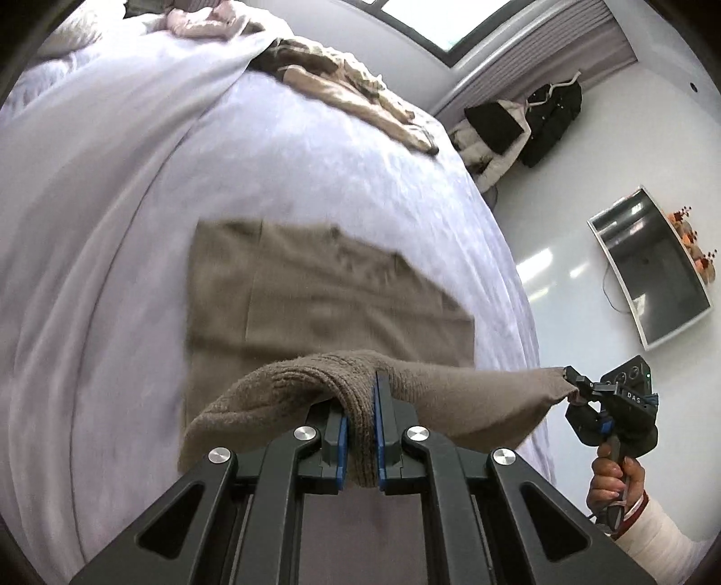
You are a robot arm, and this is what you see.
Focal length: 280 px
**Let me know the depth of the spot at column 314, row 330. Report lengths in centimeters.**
~31.6 cm.

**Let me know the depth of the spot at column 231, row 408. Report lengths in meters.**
~0.116 m.

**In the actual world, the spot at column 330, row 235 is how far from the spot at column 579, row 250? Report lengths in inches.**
~49.9 in.

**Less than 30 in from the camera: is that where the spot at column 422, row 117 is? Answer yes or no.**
No.

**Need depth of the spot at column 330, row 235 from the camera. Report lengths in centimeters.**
~40.1 cm.

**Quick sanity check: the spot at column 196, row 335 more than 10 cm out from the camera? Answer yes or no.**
Yes.

